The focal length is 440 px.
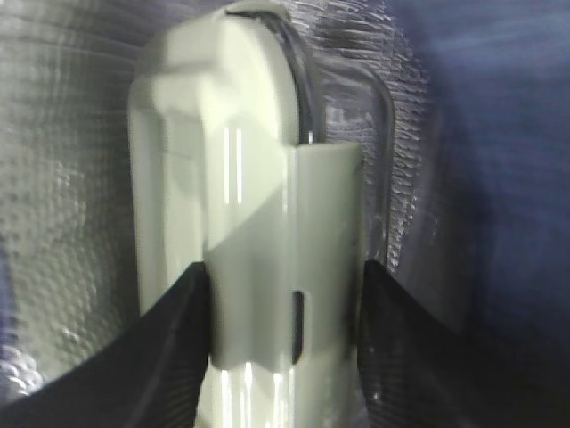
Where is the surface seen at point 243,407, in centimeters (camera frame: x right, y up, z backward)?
(-1.0, -4.8, -10.1)

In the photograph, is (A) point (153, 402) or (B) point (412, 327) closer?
(A) point (153, 402)

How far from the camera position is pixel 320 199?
0.278 ft

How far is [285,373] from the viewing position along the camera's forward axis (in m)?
0.092

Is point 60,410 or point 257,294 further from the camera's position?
point 257,294

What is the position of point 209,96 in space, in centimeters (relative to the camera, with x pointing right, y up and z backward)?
(-1.6, 2.1, -9.0)

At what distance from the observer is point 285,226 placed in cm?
8.5

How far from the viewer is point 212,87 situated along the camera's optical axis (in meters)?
0.090

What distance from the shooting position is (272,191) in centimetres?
8.4

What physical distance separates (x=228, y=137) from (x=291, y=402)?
58 millimetres

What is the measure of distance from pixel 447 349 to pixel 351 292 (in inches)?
0.98

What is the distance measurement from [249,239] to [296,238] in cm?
1.0

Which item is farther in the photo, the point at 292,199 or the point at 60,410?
the point at 292,199

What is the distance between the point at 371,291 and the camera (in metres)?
0.100

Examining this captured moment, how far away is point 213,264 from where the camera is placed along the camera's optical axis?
0.325ft

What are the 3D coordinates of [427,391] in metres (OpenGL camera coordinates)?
(0.021, -0.029, -0.066)

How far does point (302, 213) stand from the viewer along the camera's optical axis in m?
0.084

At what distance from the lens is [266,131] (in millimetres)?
83

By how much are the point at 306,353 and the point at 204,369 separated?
0.092ft

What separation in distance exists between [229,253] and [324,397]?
0.038 metres

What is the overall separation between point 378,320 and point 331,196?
0.029 meters
